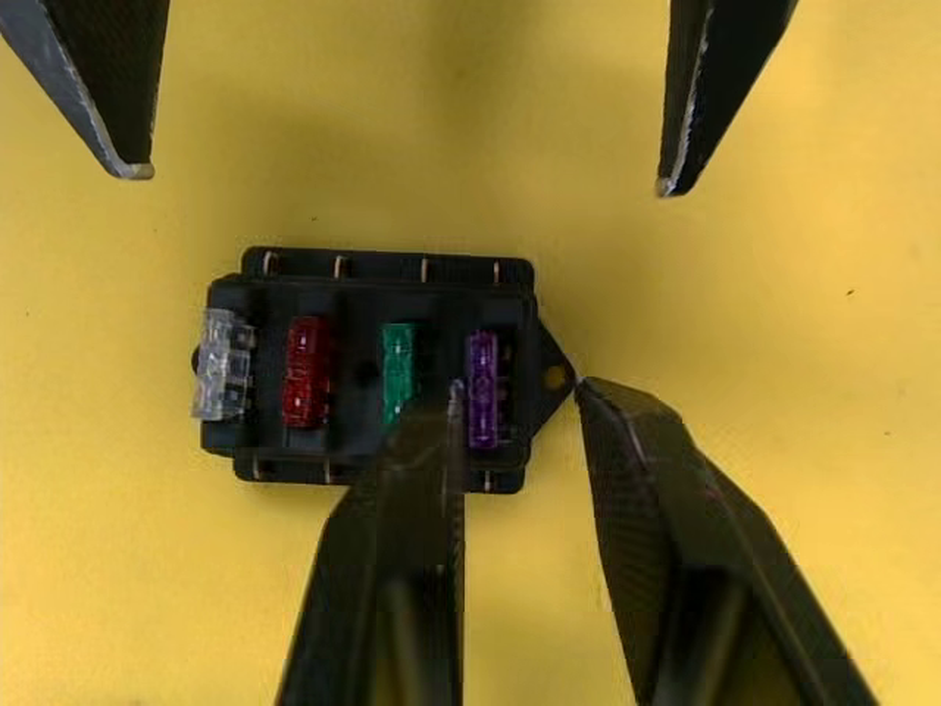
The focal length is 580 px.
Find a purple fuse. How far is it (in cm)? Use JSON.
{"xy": [481, 341], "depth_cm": 11.2}
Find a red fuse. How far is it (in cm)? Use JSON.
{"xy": [305, 393], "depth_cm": 11.1}
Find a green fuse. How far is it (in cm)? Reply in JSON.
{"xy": [400, 386], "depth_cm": 11.3}
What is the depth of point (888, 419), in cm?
12.7
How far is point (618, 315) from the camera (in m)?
0.128
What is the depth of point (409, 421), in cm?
8.2
